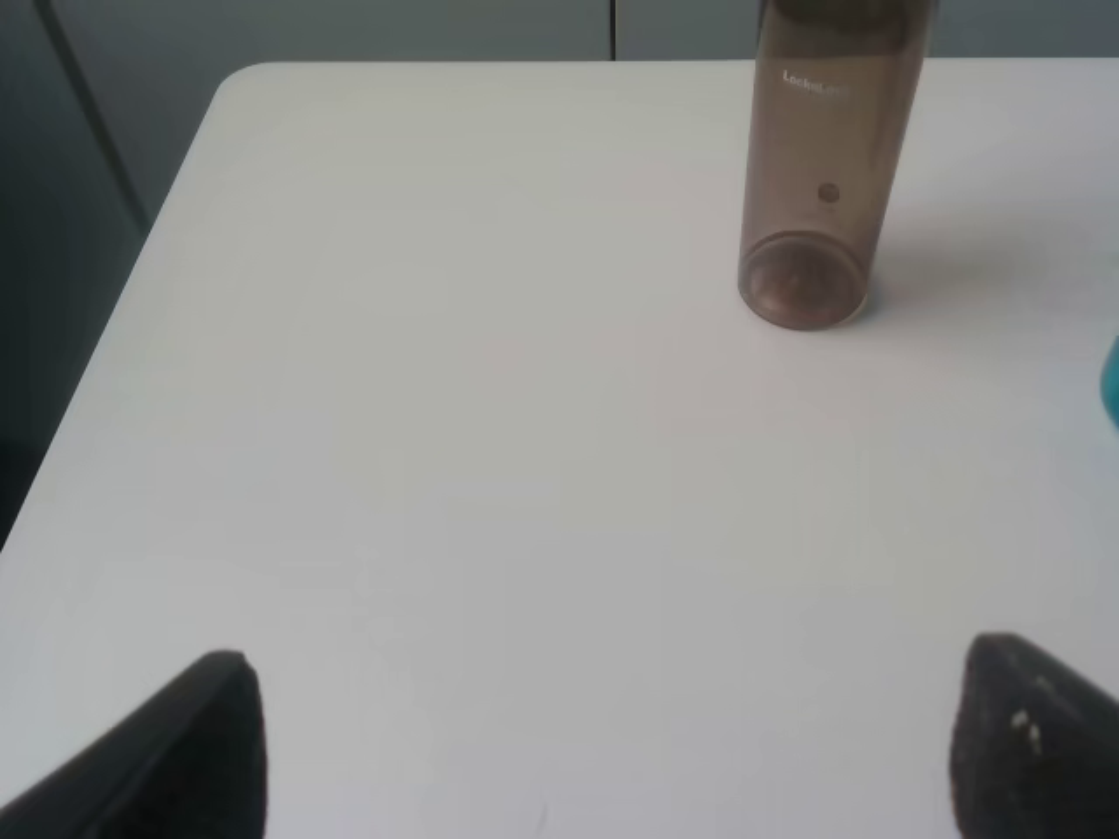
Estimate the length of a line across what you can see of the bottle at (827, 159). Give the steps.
Real span ≈ 5.9 cm
Opposite edges: (751, 152), (896, 167)
Span in the image = √((896 − 751)² + (167 − 152)²) = 146 px
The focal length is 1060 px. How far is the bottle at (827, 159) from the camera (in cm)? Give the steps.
Depth = focal length × real span ÷ span in the image = 1060 × 5.9 ÷ 146 = 42.8 cm
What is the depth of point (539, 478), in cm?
44.7
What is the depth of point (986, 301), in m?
0.511
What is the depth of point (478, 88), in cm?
63.1
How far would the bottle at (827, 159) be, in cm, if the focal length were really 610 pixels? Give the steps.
Depth = focal length × real span ÷ span in the image = 610 × 5.9 ÷ 146 = 24.7 cm
